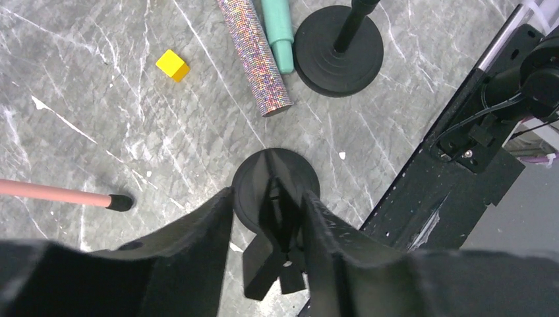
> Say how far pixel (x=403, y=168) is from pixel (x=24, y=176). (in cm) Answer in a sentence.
The distance from pixel (x=403, y=168) to pixel (x=24, y=176) is 47.9 cm.
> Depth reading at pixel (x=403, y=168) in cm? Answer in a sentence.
In this image, the depth of pixel (x=403, y=168) is roughly 36.9 cm.
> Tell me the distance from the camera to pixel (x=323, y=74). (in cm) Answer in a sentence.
The range from the camera to pixel (x=323, y=74) is 35.0 cm.
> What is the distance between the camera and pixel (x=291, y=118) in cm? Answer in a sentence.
In this image, the depth of pixel (x=291, y=118) is roughly 36.3 cm.
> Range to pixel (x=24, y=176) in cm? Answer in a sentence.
Looking through the camera, pixel (x=24, y=176) is about 34.9 cm away.
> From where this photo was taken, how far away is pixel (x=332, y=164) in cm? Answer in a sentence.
By my estimate, pixel (x=332, y=164) is 36.3 cm from the camera.
